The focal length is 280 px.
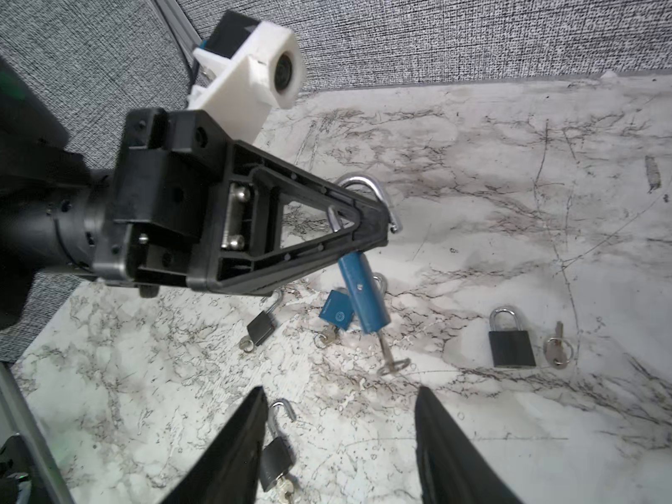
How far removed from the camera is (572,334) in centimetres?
24.2

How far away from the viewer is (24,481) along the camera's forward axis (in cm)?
37.3

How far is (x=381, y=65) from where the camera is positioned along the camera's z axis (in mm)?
527

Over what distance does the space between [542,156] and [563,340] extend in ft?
0.685

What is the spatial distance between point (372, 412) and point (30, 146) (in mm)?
293

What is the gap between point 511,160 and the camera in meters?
0.343

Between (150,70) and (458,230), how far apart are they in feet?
2.487

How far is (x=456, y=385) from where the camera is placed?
0.257 metres

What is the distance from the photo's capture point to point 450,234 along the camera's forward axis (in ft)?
1.075

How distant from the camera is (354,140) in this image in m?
0.473

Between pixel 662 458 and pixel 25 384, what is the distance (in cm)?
80.3

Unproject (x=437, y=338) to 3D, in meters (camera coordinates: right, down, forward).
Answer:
(0.101, 0.081, 0.282)

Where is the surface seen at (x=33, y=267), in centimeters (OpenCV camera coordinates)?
(-16.9, 0.8, 16.2)

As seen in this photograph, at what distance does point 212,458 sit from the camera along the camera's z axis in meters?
0.068

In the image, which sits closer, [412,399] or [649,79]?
[412,399]

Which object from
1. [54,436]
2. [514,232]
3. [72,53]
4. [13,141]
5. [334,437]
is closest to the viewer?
[13,141]

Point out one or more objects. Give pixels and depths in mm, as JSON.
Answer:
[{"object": "closed black padlock", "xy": [511, 342], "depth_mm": 247}, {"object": "spare key", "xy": [557, 347], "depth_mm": 238}, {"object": "held blue padlock", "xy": [365, 292], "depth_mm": 126}]

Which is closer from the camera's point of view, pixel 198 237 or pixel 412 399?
pixel 198 237
